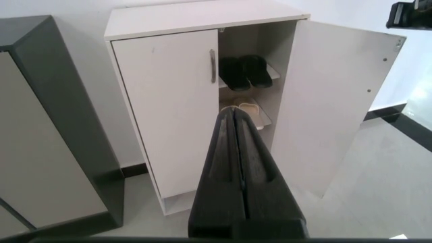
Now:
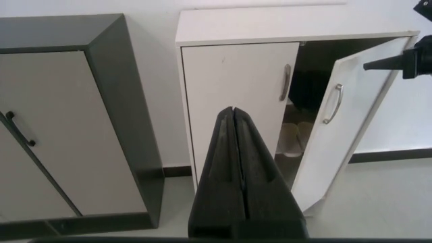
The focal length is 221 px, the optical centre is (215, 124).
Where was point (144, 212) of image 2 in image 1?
[104, 212]
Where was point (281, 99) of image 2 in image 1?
[212, 81]
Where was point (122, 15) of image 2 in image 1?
[50, 16]
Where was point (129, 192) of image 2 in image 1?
[84, 192]
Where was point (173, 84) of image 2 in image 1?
[117, 82]
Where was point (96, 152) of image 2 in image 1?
[41, 155]
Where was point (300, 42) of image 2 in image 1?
[218, 29]
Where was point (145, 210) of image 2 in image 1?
[105, 209]
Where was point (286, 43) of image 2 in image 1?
[206, 31]
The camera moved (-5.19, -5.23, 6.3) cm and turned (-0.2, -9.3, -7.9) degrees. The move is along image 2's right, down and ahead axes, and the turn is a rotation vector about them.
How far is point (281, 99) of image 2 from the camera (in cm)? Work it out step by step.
Same point in image 1: (212, 81)
Lens distortion: small
Without the rotation = (212, 81) rotated by (0.2, 9.3, 7.9) degrees = (254, 82)
Parallax in x = 254 - 281 = -27 px
Pixels from centre = 254 - 215 = 39 px
Depth = (focal length * move right - pixels from centre * move ahead) / parallax = (221 * (-5.19) - 39 * 6.3) / (-27) = (-1146.99 - 245.7) / (-27) = -1392.69 / (-27) = 51.6 cm
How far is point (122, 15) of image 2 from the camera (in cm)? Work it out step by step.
Same point in image 1: (50, 16)
Lens distortion: small
Without the rotation = (50, 16) rotated by (0.2, 9.3, 7.9) degrees = (114, 8)
Parallax in x = 114 - 122 = -8 px, too small to triangulate
Depth by eye: about 61.2 cm
